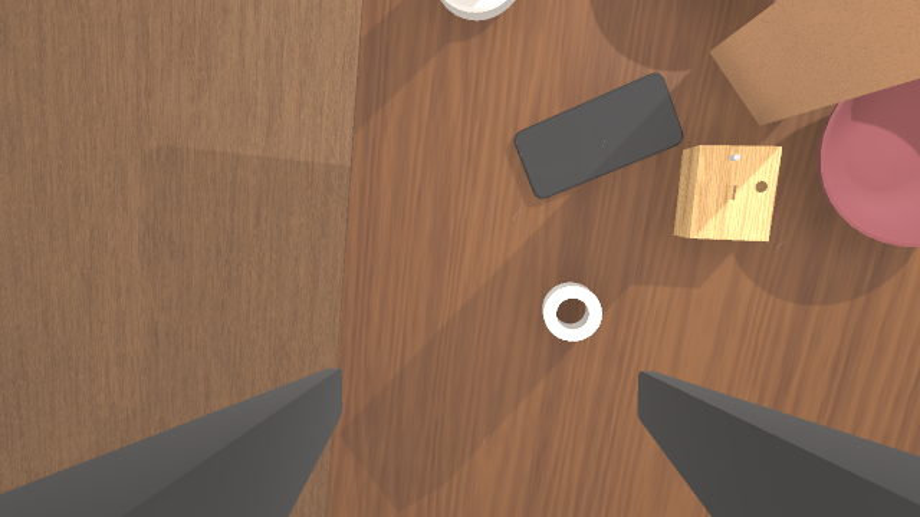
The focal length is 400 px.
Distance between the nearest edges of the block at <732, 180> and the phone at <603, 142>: 0.008 m
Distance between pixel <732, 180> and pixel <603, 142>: 0.115 m
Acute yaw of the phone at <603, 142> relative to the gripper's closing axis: 23°
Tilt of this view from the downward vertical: 11°
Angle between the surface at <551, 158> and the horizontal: 0°
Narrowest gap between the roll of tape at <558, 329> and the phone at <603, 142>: 0.089 m
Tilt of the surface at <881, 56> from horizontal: 90°
